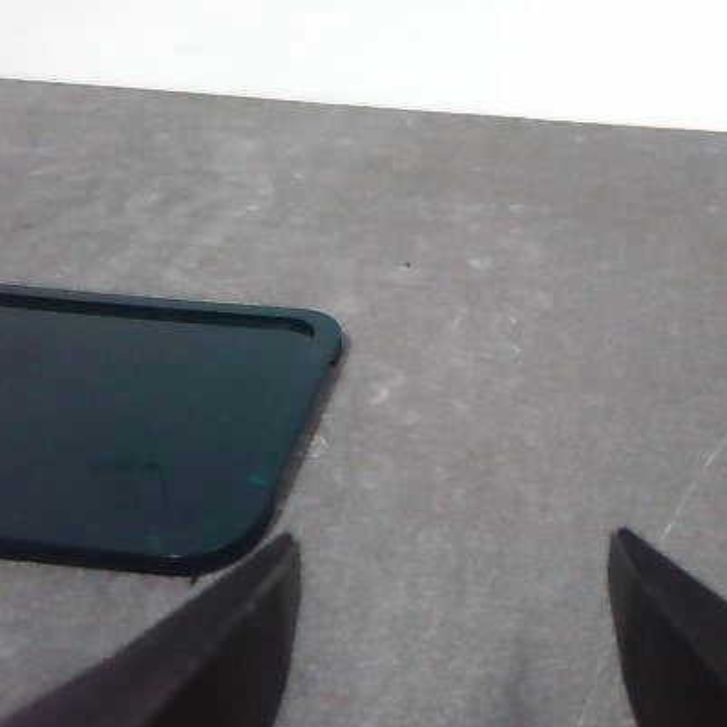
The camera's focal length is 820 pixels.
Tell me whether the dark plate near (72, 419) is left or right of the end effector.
left

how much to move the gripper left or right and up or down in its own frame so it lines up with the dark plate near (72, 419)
151 mm to the left; 68 mm down

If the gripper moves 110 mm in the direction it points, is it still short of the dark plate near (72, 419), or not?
yes

